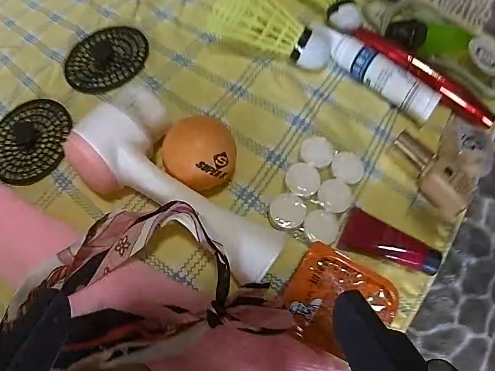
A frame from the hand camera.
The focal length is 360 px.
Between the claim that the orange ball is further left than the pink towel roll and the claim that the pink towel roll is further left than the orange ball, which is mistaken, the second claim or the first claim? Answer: The first claim
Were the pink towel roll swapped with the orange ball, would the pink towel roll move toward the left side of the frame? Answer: No
